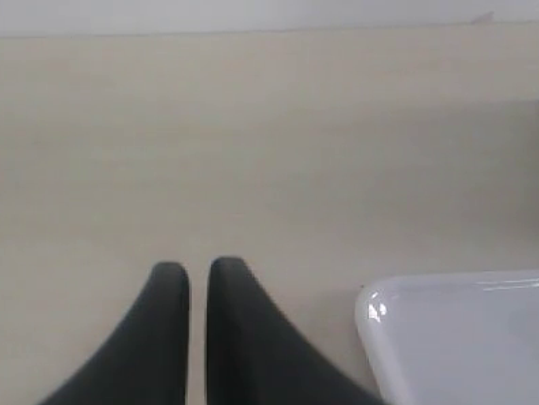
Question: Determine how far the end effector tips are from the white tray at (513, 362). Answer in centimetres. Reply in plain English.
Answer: Straight-line range from the fingertips to the white tray at (513, 362): 28.0 centimetres.

